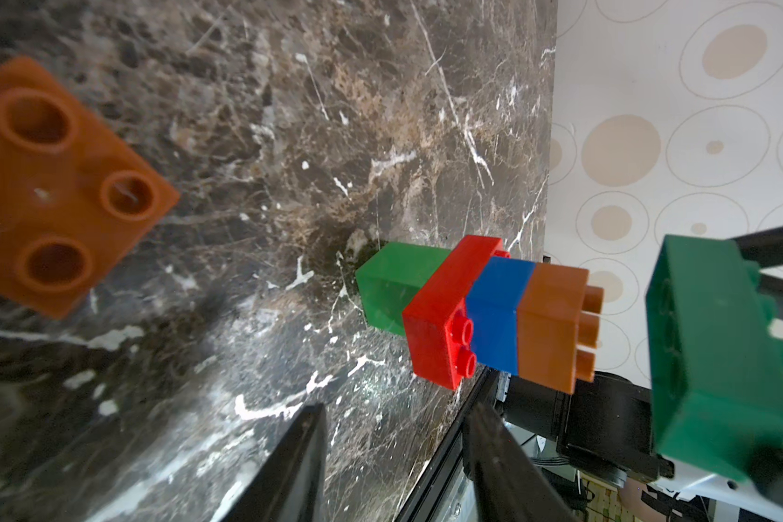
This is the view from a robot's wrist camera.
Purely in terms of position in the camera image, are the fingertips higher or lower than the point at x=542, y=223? The fingertips are lower in the camera image.
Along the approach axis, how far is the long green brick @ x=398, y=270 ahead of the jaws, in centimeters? 6.8 cm ahead.
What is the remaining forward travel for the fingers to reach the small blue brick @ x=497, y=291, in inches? I'd say 1.5 in.
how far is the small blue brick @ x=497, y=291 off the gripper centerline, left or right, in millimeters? Should be 40 mm right.
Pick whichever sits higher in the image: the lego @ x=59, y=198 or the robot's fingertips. The lego @ x=59, y=198 is higher in the image.
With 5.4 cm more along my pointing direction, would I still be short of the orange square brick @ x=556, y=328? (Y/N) N
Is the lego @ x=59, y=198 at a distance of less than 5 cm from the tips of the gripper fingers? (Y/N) N
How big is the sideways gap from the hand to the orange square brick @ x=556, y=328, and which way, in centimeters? That's 5.5 cm right.
